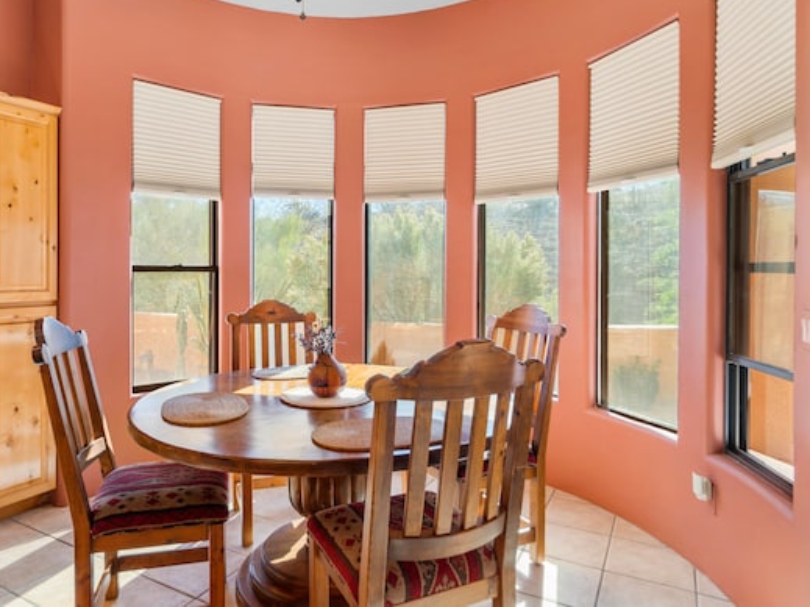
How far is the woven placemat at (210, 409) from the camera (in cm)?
199.6
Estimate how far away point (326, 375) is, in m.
2.223
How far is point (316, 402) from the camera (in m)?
2.188
